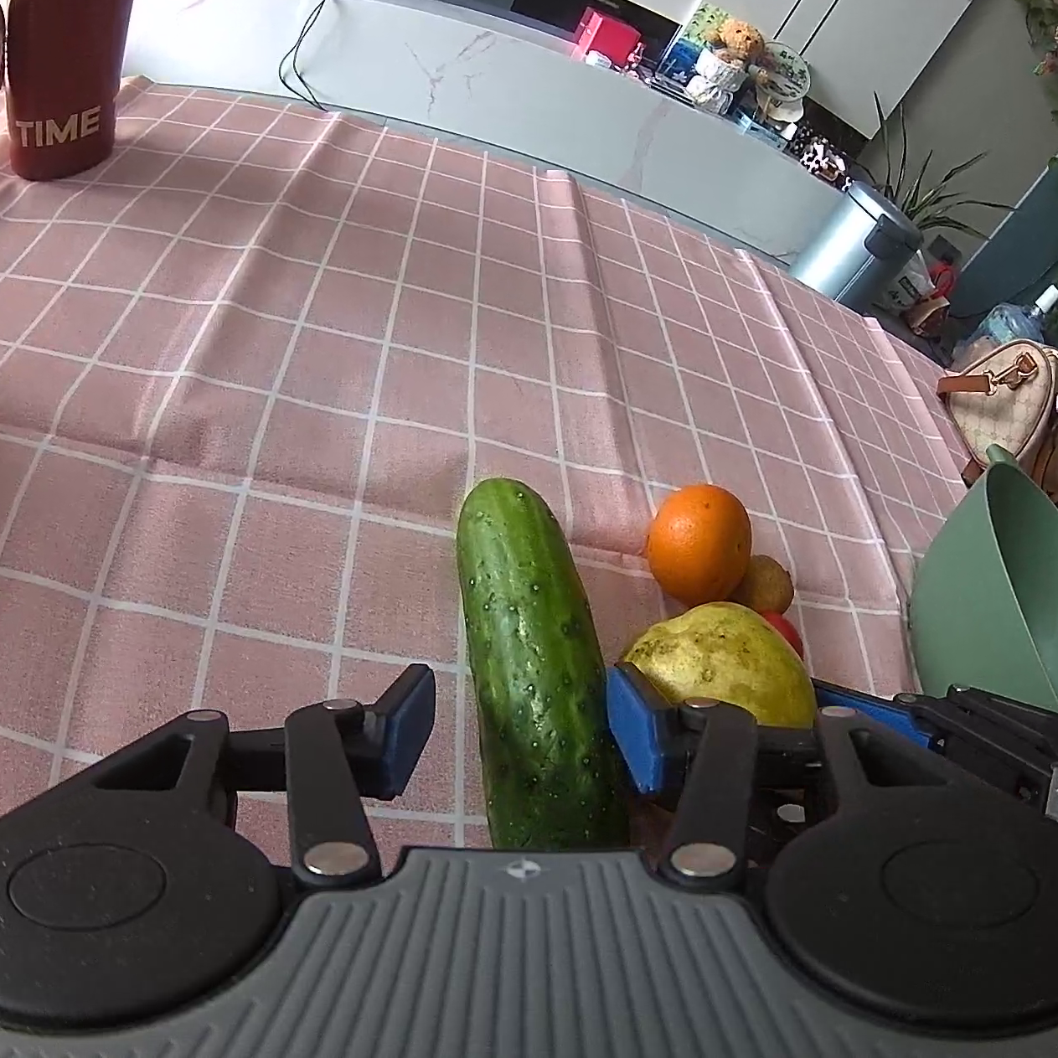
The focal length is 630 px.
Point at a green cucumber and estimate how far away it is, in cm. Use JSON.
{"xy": [536, 664], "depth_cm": 15.4}
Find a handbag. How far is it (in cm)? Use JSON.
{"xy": [1030, 412], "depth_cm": 39.6}
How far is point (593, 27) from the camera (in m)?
1.234
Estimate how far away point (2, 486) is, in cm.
15.1
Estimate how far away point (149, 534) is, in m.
0.167
